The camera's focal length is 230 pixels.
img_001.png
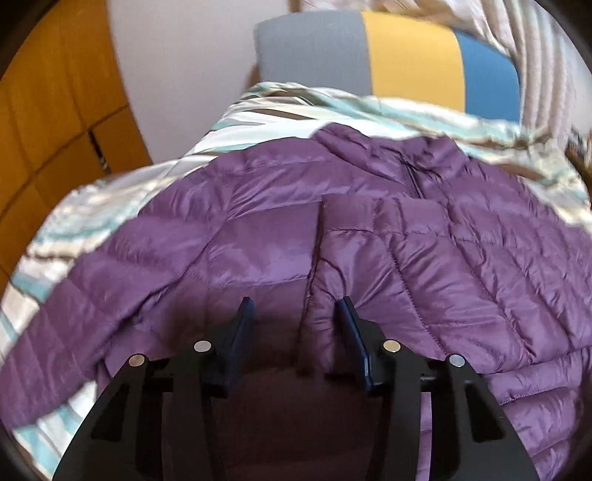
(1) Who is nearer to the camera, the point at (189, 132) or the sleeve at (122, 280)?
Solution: the sleeve at (122, 280)
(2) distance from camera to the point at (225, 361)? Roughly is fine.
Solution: 7 cm
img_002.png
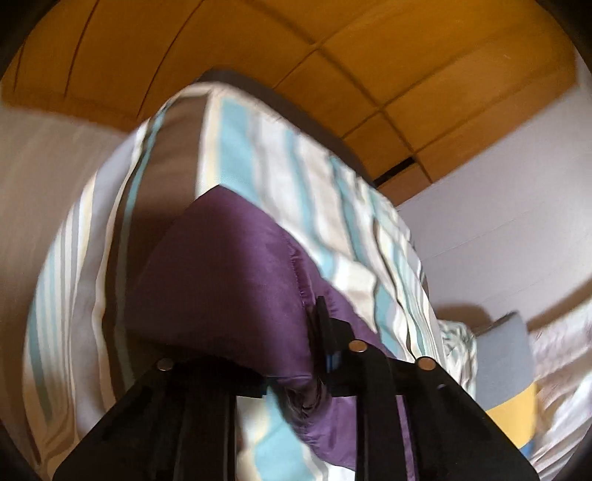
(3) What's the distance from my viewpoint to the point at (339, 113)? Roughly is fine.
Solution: 82 cm
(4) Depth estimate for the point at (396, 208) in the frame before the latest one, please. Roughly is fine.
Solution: 17 cm
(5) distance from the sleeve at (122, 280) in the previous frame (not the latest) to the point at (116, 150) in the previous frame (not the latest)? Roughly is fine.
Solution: 140 cm
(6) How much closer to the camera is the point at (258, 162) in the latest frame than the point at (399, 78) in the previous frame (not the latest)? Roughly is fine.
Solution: 32 cm
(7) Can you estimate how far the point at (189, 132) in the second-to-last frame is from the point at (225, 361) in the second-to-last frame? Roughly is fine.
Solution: 143 cm
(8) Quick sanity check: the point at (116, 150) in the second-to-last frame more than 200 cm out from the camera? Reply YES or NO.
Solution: NO
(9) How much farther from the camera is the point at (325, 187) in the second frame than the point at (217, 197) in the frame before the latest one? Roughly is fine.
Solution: 15 cm
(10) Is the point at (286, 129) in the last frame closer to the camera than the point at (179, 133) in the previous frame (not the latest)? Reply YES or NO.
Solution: YES
